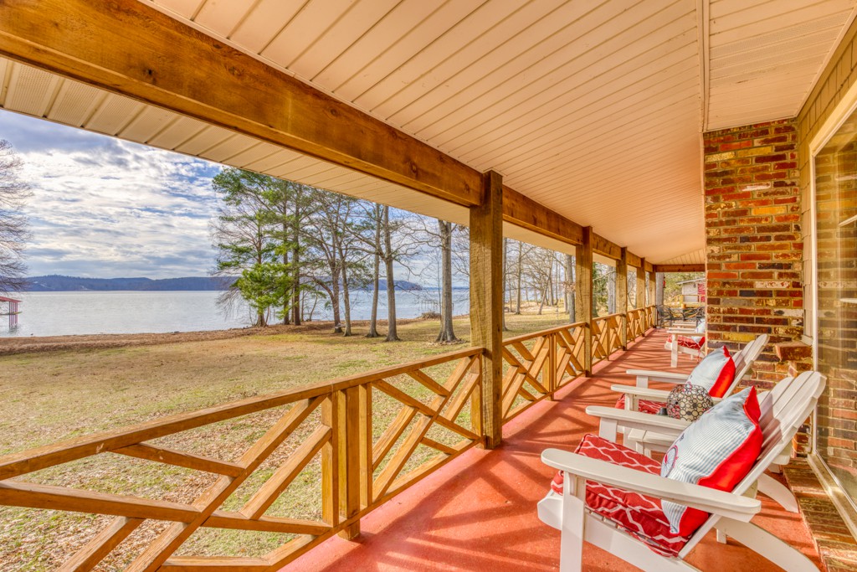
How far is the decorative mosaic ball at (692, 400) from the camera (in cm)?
218.9
